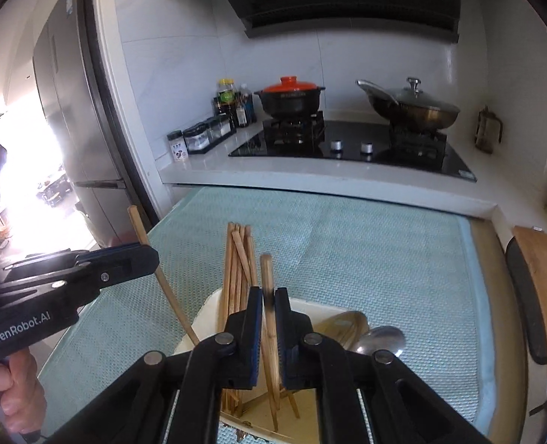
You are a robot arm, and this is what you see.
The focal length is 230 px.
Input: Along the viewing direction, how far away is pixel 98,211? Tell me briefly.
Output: Looks like 108.4 centimetres.
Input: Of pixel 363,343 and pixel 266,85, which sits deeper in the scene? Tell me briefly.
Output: I'd go with pixel 266,85.
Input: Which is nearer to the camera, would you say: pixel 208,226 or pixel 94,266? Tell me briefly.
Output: pixel 94,266
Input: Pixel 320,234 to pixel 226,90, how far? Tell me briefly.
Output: 82.8 centimetres
